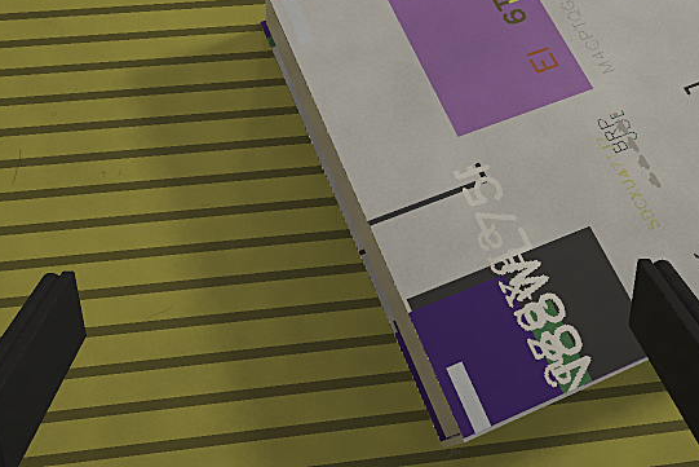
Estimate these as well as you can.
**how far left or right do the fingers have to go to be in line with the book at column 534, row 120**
right 0.060 m

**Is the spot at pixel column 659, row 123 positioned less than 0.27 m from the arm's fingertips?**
yes

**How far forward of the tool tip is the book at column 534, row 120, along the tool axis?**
0.126 m

